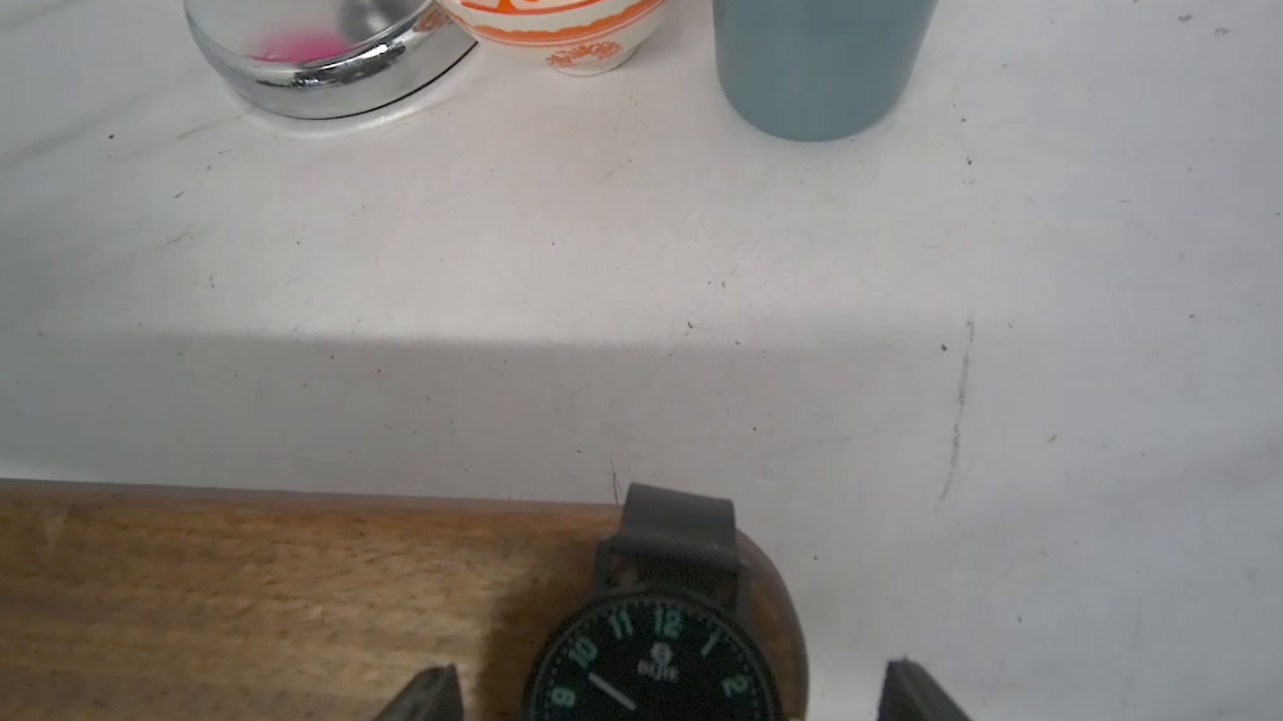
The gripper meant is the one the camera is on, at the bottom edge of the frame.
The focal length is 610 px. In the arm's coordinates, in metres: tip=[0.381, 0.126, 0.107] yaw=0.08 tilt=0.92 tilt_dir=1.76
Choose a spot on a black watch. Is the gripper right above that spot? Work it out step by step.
Black watch: pixel (655, 720)
Going straight down, the gripper lands at: (668, 702)
Offset right in the image: about -0.002 m
Offset up in the image: about -0.003 m
Image right, in the arm's axes = (cos(yaw), sin(yaw)) = (cos(0.08), sin(0.08)) = (0.997, 0.080)
Image up, in the arm's axes = (-sin(yaw), cos(yaw)) = (-0.080, 0.997)
Move = offset right * image right + offset up * image up = -0.002 * (0.997, 0.080) + (-0.003) * (-0.080, 0.997) = (-0.002, -0.003) m
New position = tip + move = (0.381, 0.126) + (-0.002, -0.003) = (0.379, 0.123) m
Distance to move = sqrt((-0.002)^2 + (-0.003)^2) = 0.004 m
Lined up (within 0.02 m)? 0.004 < 0.02, so yes
